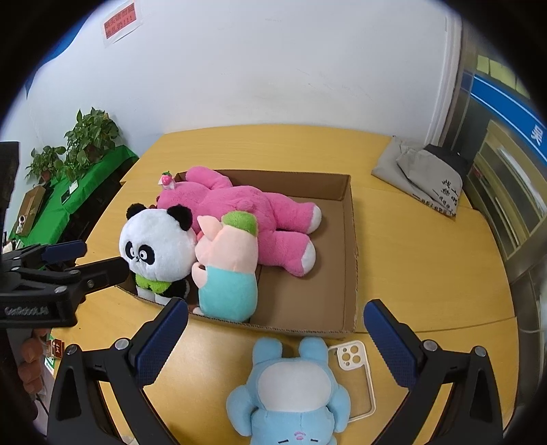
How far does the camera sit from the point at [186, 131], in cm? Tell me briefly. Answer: Approximately 89.6 centimetres.
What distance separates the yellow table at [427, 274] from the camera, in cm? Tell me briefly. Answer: The depth is 38.0 centimetres.
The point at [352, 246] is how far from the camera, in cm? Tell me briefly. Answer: The depth is 36.5 centimetres.
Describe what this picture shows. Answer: A black two-jawed gripper faces a yellow table holding an open brown box with pink, panda and pig plush toys inside, while a blue plush toy lies nearer the gripper.
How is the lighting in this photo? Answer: Bright and fairly even.
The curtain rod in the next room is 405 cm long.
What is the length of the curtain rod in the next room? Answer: 405 cm
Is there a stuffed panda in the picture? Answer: Yes, there is.
